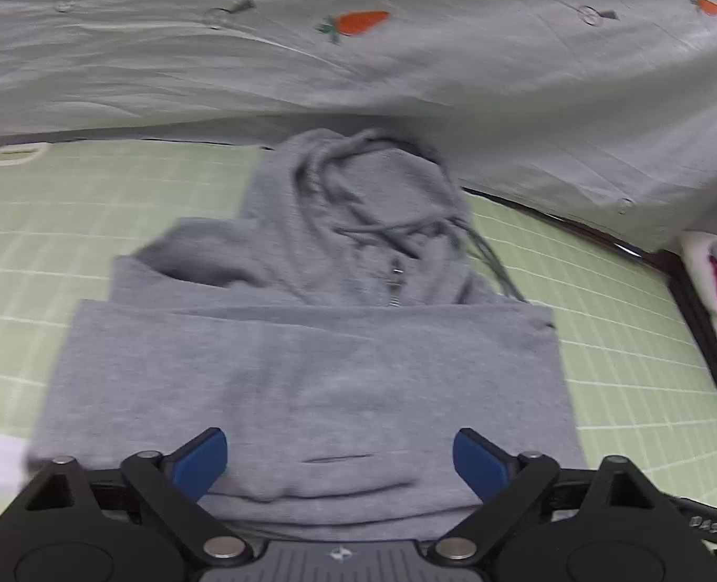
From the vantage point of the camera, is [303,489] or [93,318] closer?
[303,489]

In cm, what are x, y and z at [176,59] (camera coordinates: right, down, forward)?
(-19.3, -26.5, 34.6)

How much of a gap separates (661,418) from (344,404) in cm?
36.3

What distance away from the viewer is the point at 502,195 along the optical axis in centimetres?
50.7

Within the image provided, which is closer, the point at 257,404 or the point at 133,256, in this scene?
the point at 257,404

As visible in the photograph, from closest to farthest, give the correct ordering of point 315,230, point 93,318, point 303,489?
point 303,489, point 93,318, point 315,230

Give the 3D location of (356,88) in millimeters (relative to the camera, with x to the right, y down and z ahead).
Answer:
(0, -227, 397)

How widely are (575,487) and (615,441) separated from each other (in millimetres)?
277

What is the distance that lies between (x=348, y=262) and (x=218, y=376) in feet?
0.467

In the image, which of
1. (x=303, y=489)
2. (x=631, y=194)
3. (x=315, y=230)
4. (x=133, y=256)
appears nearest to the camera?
(x=303, y=489)

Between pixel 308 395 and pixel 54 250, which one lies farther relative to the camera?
pixel 54 250

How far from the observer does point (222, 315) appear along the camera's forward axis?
0.228m

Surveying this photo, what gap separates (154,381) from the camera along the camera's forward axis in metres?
0.179

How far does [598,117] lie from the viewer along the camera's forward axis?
1.374ft

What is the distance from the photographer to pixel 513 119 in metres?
0.432

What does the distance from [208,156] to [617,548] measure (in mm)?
454

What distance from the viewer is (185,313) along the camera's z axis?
0.718 feet

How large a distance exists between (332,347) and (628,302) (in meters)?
0.460

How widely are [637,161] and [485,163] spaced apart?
241mm

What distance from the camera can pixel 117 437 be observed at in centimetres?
14.9

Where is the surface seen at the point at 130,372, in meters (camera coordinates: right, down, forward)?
(-0.118, 0.040, 0.176)

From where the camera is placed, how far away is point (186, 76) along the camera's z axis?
362 millimetres

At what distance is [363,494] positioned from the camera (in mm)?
172
